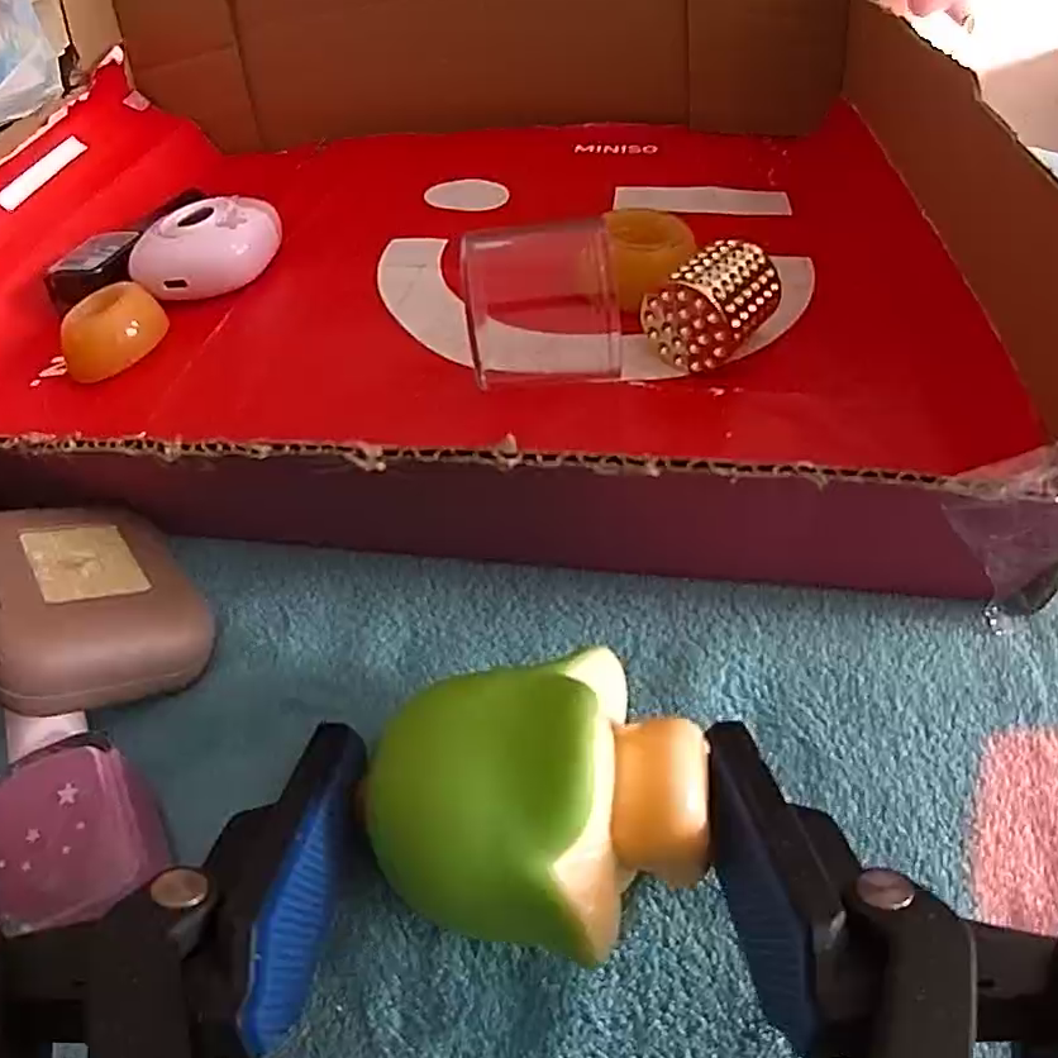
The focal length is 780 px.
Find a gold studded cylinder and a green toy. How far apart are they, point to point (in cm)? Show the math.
Gold studded cylinder: pixel (697, 319), depth ≈ 17.6 cm
Green toy: pixel (514, 800), depth ≈ 9.1 cm
Offset in the image plane ≈ 9.5 cm
Depth offset = 17.6 - 9.1 = 8.5 cm
Total distance = sqrt(offset in the image plane^2 + depth offset^2) = sqrt(9.5^2 + 8.5^2) = 12.7 cm
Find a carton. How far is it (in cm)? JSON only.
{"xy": [563, 28], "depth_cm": 28.1}
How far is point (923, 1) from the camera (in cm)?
91.3
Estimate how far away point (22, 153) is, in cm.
25.8
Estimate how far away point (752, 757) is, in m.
0.103
